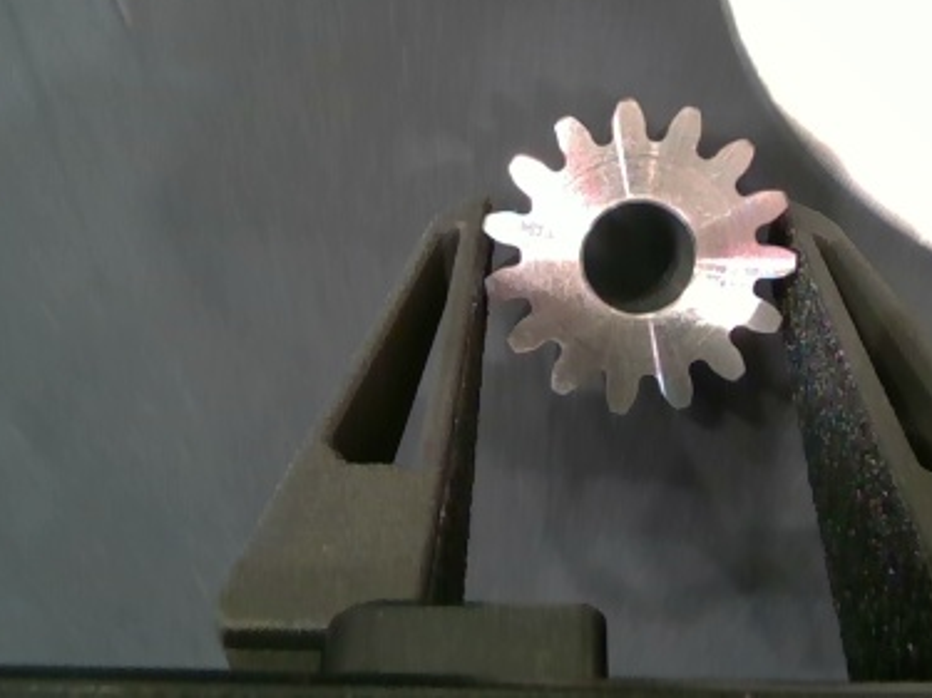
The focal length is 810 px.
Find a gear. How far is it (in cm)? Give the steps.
Pixel: (652, 289)
Edge pixels: (627, 100), (650, 375)
Span in the image = sqrt((650 - 627)^2 + (375 - 100)^2) = 276 px
True span: about 3.9 cm
Distance = focal length * true span / span in the image = 810 * 3.9 / 276 = 11.4 cm
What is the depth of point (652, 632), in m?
0.15
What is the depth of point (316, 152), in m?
0.15
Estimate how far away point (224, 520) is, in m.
0.15
